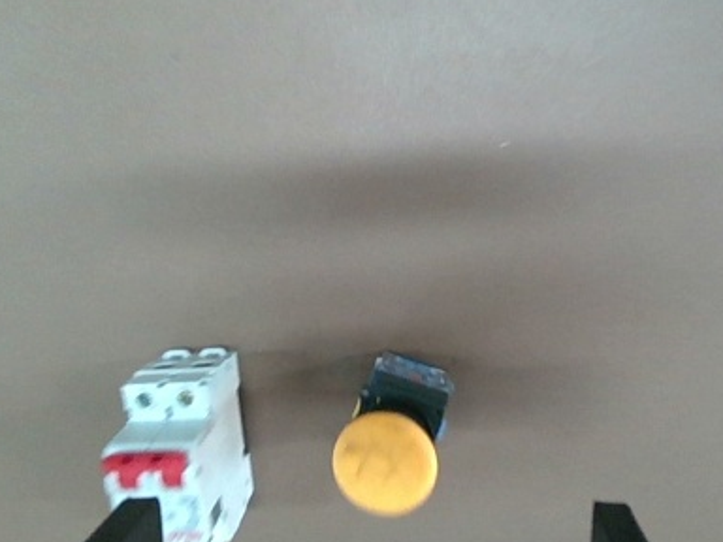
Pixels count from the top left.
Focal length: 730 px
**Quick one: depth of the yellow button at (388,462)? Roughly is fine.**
I'd say 27 centimeters.

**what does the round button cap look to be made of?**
plastic

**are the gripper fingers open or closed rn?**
open, spread wide apart

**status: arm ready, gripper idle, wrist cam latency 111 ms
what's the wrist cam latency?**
111 ms

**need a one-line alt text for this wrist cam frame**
A white circuit breaker with red toggles and a yellow push button sit on a plain brownish surface.

